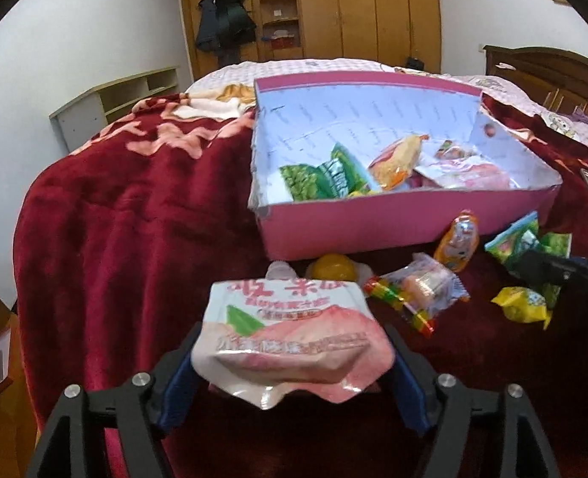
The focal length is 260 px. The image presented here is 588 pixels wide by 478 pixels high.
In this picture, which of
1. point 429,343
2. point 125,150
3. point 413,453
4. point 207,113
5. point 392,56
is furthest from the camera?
point 392,56

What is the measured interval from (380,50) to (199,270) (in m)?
3.122

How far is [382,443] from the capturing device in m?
0.080

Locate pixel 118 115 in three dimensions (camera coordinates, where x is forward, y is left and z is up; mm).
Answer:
(1148, 1017, 746)

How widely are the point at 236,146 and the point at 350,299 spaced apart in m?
0.222

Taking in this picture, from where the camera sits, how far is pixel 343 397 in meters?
0.075

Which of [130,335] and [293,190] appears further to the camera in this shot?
[293,190]

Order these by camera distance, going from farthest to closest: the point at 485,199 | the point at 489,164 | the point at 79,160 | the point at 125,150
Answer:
1. the point at 125,150
2. the point at 79,160
3. the point at 489,164
4. the point at 485,199

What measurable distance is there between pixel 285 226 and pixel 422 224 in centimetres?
8.8

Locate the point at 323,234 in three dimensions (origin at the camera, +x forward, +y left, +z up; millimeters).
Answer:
(154, -17, 3)

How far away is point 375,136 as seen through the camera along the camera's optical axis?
0.917ft

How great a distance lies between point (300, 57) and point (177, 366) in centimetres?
315.8

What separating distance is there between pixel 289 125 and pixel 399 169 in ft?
0.452

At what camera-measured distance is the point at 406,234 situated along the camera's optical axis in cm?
16.0

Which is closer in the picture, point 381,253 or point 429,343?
point 429,343

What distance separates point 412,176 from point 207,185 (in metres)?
0.174

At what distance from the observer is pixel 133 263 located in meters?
0.166

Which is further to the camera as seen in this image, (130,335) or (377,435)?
(130,335)

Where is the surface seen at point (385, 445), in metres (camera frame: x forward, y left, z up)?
(0.079, -0.040, -0.086)

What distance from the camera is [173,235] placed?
0.160 metres

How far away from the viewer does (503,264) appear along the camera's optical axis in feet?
0.473

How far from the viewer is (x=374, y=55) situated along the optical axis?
88.76 inches

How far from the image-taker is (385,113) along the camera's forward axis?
10.15 inches
